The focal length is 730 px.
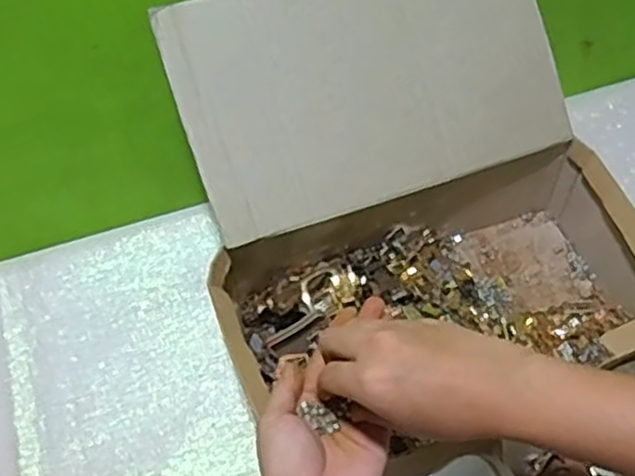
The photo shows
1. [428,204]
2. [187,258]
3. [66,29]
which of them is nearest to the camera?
[66,29]

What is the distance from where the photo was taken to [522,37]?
0.613m

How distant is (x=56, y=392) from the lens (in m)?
0.635

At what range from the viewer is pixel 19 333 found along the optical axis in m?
0.672

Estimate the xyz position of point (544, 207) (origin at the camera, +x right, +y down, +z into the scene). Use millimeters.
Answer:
(225, -30, 701)

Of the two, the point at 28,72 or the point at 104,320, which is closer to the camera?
the point at 28,72

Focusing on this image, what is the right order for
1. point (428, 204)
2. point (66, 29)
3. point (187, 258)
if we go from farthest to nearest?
1. point (187, 258)
2. point (428, 204)
3. point (66, 29)

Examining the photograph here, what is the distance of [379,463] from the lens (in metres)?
0.439

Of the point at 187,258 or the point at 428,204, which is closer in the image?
the point at 428,204

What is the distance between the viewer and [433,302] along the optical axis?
62.0 cm

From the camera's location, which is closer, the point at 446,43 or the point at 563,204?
the point at 446,43

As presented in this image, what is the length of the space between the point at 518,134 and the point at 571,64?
21.5 centimetres

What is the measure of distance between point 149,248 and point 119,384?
0.454ft

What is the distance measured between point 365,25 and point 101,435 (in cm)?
39.0

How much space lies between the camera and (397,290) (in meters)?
0.608

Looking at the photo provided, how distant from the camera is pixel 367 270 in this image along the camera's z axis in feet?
2.057

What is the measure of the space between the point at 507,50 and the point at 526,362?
1.094 feet

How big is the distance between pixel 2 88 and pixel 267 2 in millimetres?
215

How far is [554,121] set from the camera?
2.032ft

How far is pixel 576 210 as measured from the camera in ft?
2.198

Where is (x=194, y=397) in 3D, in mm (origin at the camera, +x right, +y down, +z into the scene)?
(-98, 130, 619)

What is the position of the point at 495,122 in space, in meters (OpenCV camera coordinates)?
(0.154, -0.100, 0.617)

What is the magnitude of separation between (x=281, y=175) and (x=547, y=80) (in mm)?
245
